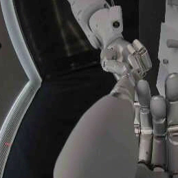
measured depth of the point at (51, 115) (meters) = 1.205
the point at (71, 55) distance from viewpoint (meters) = 1.486
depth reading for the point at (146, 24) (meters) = 0.399
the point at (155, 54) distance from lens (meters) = 0.339
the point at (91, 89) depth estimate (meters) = 1.156
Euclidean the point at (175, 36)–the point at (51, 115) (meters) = 1.326
